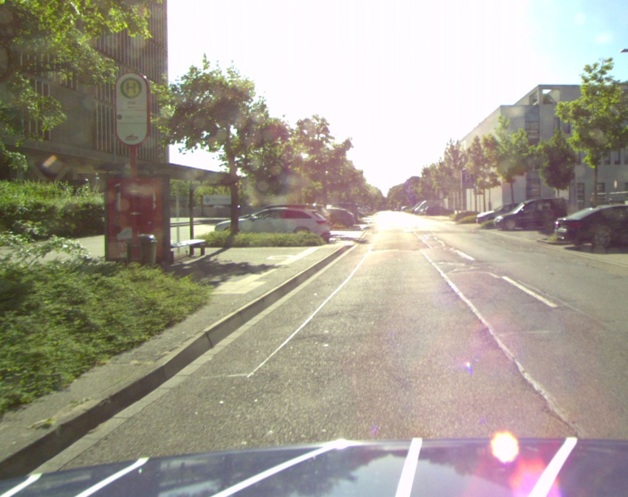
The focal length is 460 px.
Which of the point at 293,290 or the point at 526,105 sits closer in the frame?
the point at 293,290

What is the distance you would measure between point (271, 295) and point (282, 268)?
11.5 ft

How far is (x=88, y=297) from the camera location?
6.10m

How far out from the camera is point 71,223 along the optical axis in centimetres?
2151

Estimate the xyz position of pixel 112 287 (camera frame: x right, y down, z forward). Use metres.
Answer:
(-2.49, 0.47, 6.77)

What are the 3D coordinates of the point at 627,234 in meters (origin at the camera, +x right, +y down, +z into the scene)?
(10.09, -0.38, 12.90)

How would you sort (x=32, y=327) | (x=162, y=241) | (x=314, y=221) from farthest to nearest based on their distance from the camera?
(x=314, y=221) → (x=162, y=241) → (x=32, y=327)

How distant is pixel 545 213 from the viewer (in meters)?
23.9

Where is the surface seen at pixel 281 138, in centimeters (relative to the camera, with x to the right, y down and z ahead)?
(-101, -405, 1720)

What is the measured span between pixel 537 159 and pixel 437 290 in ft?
68.4

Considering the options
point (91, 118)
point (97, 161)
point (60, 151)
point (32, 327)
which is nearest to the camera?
point (32, 327)

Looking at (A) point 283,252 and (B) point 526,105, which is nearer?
(A) point 283,252

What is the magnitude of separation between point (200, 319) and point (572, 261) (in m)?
10.1

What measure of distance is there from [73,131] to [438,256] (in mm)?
29640

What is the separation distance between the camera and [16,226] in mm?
18858

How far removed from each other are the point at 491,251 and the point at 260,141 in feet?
30.3

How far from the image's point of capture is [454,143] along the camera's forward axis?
48.1m

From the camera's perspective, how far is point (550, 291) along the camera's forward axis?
7.73 meters

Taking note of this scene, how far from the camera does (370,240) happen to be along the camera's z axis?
21.8 m

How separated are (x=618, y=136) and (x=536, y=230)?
10.6 metres

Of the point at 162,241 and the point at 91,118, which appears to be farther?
the point at 91,118

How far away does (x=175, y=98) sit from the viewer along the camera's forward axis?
15660 mm

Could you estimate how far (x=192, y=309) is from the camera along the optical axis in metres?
6.98
